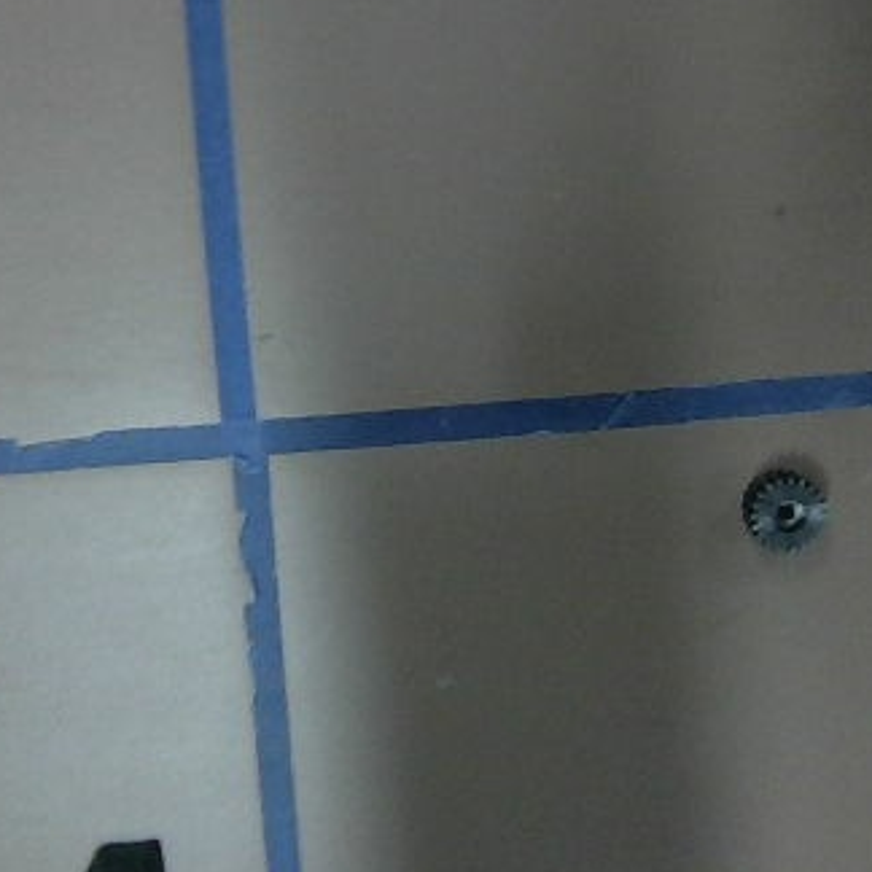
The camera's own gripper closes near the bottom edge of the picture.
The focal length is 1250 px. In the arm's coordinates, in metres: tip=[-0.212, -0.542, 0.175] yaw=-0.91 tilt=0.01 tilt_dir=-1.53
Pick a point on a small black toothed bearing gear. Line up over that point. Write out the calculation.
Small black toothed bearing gear: at (787, 510)
Spot straight below the gripper: (486, 535)
Offset right in the image ≈ 0.086 m
Offset up in the image ≈ 0.006 m
Image right, in the arm's axes = (cos(yaw), sin(yaw)) = (cos(-0.91), sin(-0.91)) = (0.614, -0.790)
Image up, in the arm's axes = (-sin(yaw), cos(yaw)) = (0.790, 0.614)
Move = offset right × image right + offset up × image up = 0.086 × (0.614, -0.790) + 0.006 × (0.790, 0.614) = (0.058, -0.064) m
New position = tip + move = (-0.212, -0.542) + (0.058, -0.064) = (-0.154, -0.606) m
Length of the move = √(0.058² + (-0.064)²) = 0.086 m
Lined up before the move (within 0.02 m)? 0.086 ≥ 0.02, so no
